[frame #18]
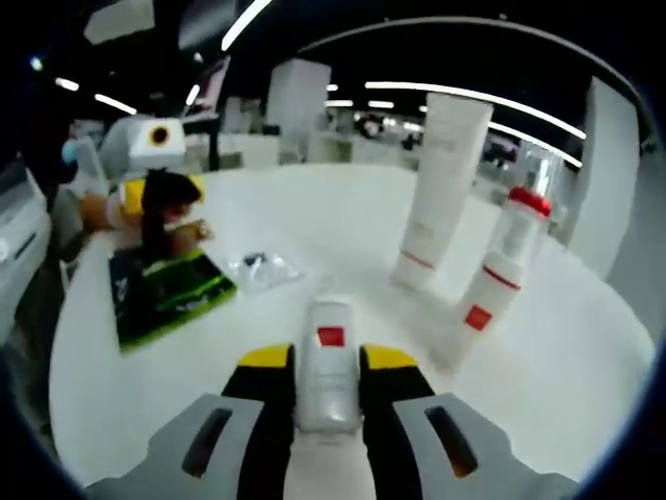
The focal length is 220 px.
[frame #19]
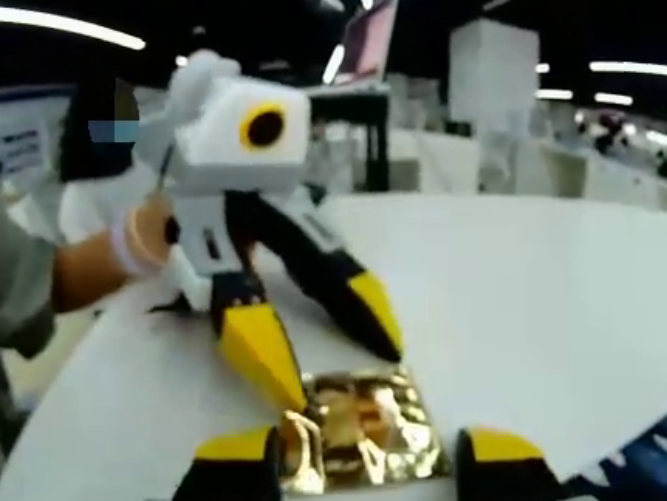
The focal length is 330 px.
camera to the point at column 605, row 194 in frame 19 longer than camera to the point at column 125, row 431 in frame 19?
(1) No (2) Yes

(2) Yes

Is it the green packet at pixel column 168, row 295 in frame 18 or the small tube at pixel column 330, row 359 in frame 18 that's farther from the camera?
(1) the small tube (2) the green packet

(2) the green packet

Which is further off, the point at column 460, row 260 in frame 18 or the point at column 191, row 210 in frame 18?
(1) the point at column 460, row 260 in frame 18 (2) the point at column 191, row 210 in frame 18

(2) the point at column 191, row 210 in frame 18

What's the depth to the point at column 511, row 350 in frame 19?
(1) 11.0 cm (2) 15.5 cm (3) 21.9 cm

(2) 15.5 cm

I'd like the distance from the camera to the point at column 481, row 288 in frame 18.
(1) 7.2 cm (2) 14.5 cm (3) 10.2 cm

(3) 10.2 cm

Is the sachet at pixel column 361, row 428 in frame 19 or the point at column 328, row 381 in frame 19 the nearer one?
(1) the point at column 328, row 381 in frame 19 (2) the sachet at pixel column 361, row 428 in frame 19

(2) the sachet at pixel column 361, row 428 in frame 19

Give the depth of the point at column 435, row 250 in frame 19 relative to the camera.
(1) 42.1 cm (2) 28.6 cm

(2) 28.6 cm

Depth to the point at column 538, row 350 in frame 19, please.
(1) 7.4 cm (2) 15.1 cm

(2) 15.1 cm

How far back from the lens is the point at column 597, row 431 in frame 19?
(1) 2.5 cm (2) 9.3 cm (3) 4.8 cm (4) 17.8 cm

(2) 9.3 cm

